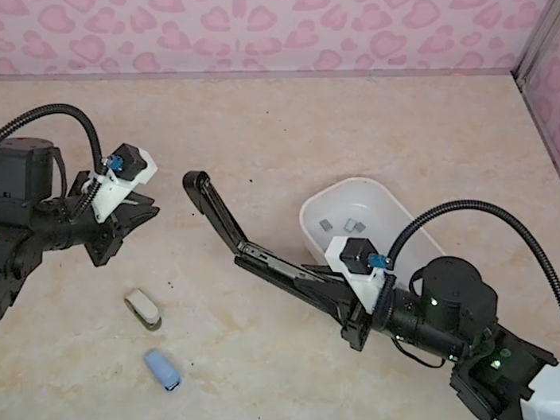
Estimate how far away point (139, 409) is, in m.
0.831
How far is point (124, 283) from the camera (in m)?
0.946
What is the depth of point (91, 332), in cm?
89.7
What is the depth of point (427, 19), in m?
1.168
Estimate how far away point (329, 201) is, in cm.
97.1
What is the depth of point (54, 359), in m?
0.874
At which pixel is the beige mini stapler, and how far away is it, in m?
(137, 301), 0.896 m
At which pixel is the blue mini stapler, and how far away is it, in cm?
(168, 376), 82.1 cm
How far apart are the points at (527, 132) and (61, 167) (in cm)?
92.5
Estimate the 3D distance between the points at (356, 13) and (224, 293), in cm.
59.1
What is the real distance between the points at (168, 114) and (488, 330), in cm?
71.5
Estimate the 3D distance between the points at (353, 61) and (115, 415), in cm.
81.3
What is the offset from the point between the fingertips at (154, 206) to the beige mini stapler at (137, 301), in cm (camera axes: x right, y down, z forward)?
-3.7, 15.8, 12.0
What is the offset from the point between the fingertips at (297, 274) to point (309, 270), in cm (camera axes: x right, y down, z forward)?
1.4, -0.6, -1.0
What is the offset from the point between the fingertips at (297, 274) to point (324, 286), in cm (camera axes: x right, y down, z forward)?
2.6, 0.4, -4.7
